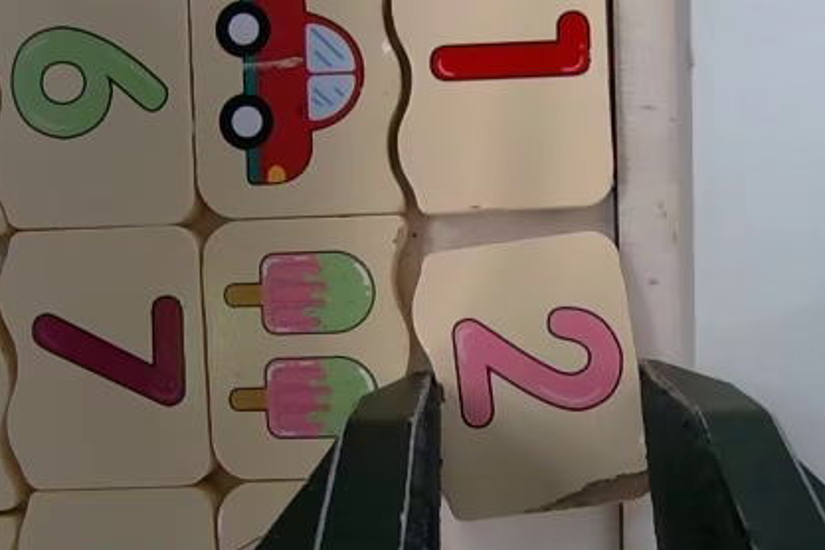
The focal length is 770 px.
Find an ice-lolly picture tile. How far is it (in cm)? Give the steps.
Pixel: (497, 16)
Opposite edges: (413, 77), (608, 69)
Apparent size = √((608 - 413)² + (77 - 69)²) = 195 px
Actual size ≈ 2.6 cm
Depth = focal length · actual size / apparent size = 770 · 2.6 / 195 = 10.3 cm
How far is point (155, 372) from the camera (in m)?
0.104
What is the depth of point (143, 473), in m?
0.105
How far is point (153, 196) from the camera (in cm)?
10.4
